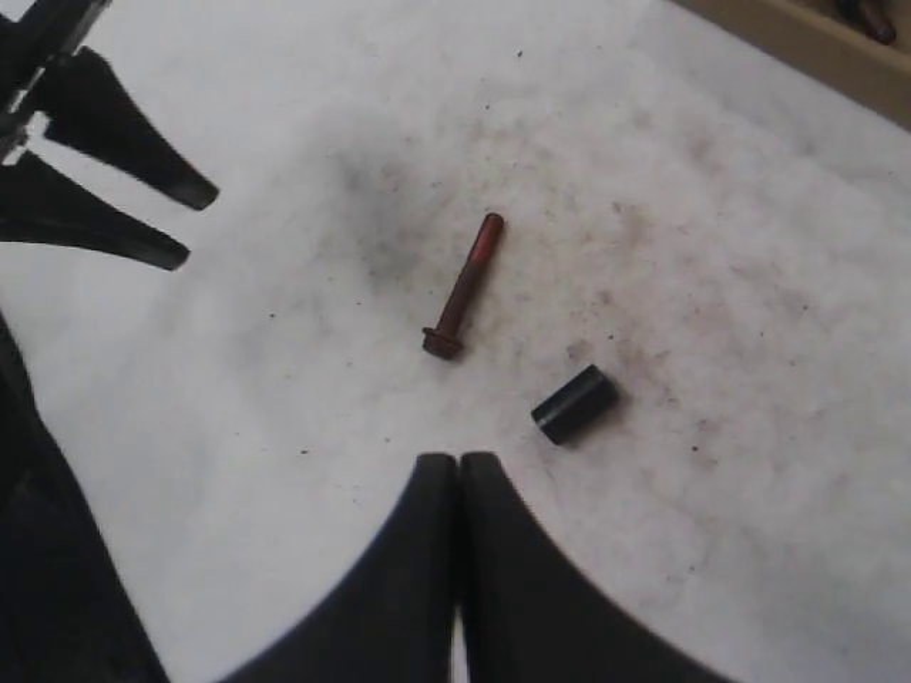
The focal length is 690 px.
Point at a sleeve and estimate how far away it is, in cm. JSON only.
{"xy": [574, 404], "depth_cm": 28.0}
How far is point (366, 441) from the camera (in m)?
0.331
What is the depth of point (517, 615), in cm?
7.1
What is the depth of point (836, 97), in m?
0.287
